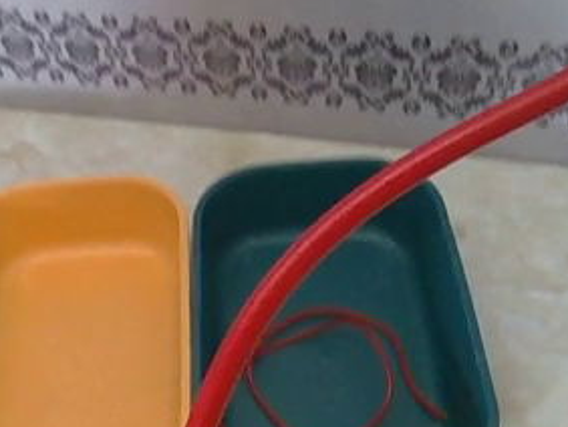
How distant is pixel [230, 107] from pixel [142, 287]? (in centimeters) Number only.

18.5

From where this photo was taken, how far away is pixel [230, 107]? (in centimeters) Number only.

67.4

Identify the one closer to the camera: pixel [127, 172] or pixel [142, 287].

pixel [142, 287]

